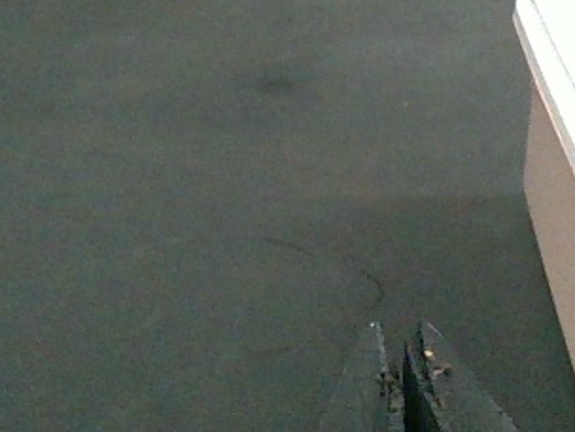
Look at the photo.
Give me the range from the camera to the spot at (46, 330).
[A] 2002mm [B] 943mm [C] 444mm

C

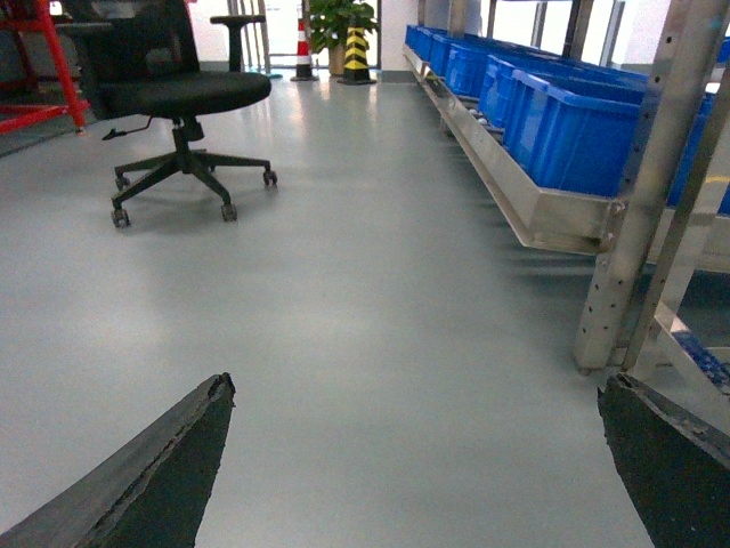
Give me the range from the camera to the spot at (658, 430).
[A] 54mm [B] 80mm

B

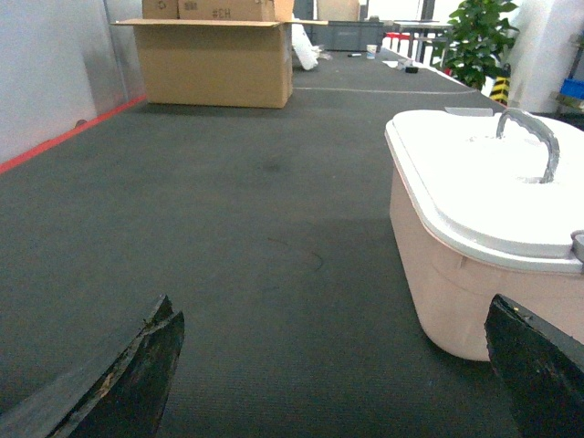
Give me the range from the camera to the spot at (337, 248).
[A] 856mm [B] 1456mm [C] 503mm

C

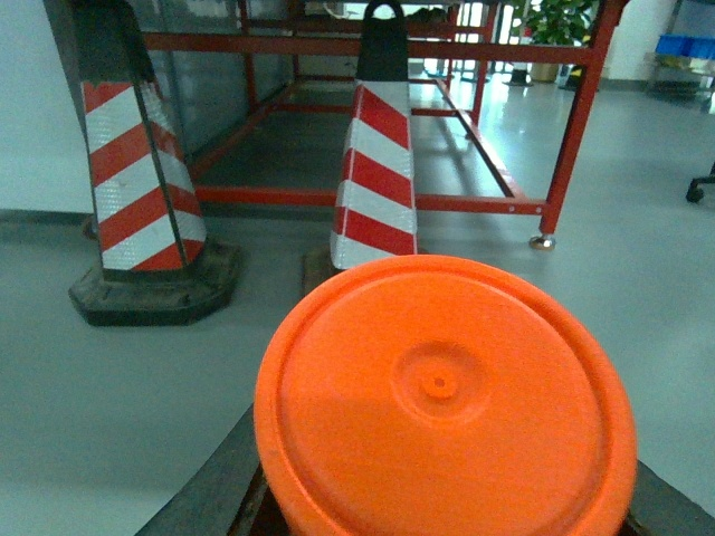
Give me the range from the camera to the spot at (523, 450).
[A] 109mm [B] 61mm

B

